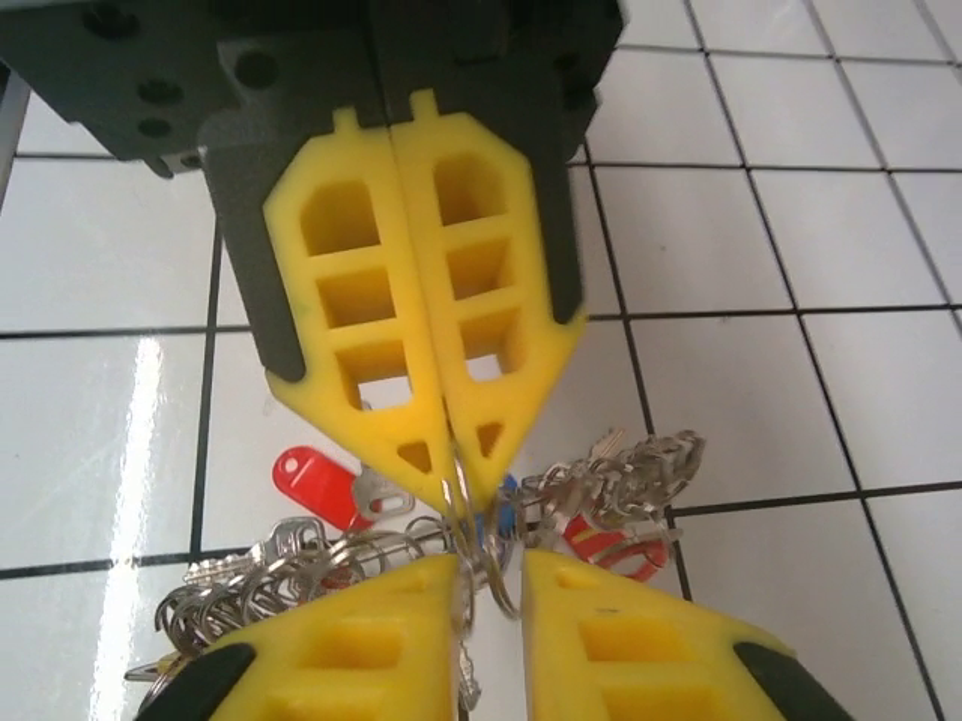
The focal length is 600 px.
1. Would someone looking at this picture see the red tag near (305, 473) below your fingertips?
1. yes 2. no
2
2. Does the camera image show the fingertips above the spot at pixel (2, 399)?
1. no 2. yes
1
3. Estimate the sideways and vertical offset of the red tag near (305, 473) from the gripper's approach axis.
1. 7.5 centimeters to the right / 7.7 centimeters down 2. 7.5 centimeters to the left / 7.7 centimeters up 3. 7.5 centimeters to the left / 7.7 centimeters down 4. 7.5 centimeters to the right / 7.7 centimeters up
3
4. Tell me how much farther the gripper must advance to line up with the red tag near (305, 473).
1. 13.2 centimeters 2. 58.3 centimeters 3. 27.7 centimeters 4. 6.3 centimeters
1
